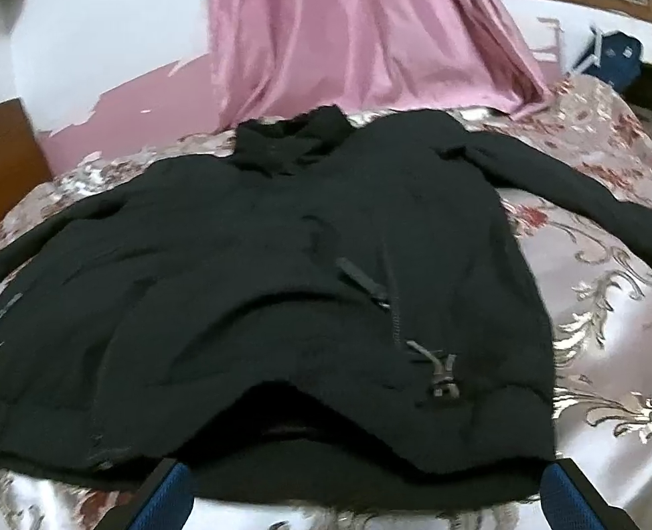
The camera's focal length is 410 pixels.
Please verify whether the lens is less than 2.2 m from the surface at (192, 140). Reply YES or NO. YES
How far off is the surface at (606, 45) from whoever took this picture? 1.093 m
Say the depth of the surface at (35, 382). 0.204 m
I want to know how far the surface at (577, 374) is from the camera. 0.202 m
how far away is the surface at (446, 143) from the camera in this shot 0.510 m
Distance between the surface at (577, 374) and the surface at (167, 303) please 0.240 m
